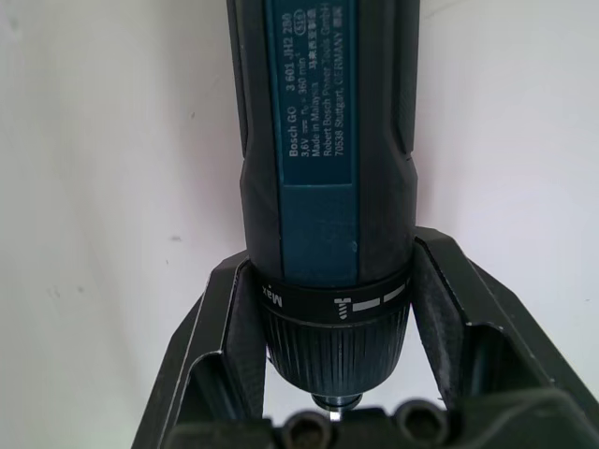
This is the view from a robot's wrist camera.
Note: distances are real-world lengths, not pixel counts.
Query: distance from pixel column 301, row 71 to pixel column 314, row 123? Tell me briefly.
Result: Approximately 0.9 centimetres.
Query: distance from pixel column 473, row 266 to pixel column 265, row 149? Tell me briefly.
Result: Approximately 4.5 centimetres.
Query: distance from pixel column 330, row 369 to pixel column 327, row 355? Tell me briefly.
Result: Approximately 0.4 centimetres.
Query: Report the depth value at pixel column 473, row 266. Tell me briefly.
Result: Maybe 7.0 centimetres.
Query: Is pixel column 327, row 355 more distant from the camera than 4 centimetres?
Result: yes
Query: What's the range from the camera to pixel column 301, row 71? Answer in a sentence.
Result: The depth is 6.1 centimetres.
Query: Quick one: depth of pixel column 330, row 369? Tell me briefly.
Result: 8.4 centimetres, roughly.
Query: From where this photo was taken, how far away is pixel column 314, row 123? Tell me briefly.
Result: Around 6.4 centimetres.
